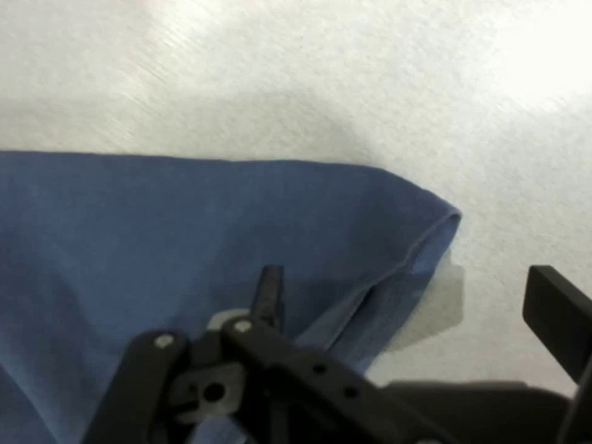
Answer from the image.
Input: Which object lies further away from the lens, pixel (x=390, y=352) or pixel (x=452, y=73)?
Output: Pixel (x=390, y=352)
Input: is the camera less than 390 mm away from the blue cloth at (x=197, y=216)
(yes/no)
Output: Yes
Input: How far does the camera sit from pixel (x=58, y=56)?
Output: 201 mm
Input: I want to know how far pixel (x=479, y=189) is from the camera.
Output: 198 mm
